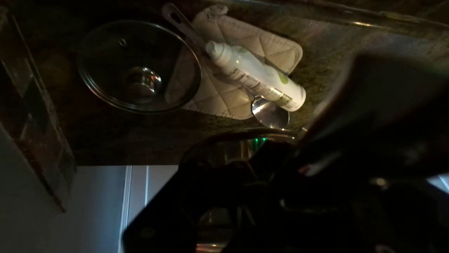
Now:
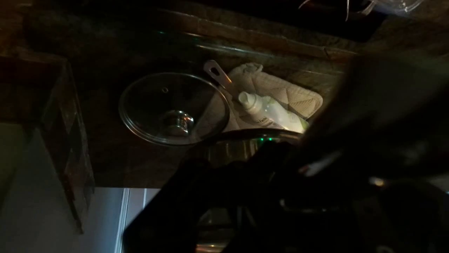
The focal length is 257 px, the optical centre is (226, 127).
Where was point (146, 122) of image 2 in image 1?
[111, 84]
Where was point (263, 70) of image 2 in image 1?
[229, 13]
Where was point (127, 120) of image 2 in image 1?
[89, 80]
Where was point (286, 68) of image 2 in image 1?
[256, 11]
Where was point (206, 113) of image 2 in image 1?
[176, 72]
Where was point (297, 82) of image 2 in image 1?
[271, 30]
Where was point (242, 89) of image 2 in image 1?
[209, 38]
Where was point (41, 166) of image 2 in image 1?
out of view
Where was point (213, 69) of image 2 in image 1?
[173, 14]
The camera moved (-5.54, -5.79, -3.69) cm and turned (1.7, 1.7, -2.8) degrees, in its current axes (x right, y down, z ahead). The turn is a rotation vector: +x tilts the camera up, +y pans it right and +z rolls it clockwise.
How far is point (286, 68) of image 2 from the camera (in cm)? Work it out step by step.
Match in image 1: (256, 11)
Lens distortion: small
Without the rotation = (256, 11) rotated by (-1.7, -1.7, 2.8) degrees = (253, 22)
Disparity in y = 22 - 68 = -46 px
Pixels from centre = 22 - 127 = -105 px
Depth = (focal length × move down - pixels from centre × move ahead) / disparity = (257 × (-5.79) - (-105) × (-3.69)) / (-46) = (-1488.03 - 387.45) / (-46) = -1875.48 / (-46) = 40.8 cm
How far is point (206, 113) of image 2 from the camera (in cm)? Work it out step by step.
Match in image 1: (176, 72)
Lens distortion: small
Without the rotation = (176, 72) rotated by (-1.7, -1.7, 2.8) degrees = (171, 77)
Disparity in y = 77 - 113 = -36 px
Pixels from centre = 77 - 127 = -50 px
Depth = (focal length × move down - pixels from centre × move ahead) / disparity = (257 × (-5.79) - (-50) × (-3.69)) / (-36) = (-1488.03 - 184.5) / (-36) = -1672.53 / (-36) = 46.5 cm
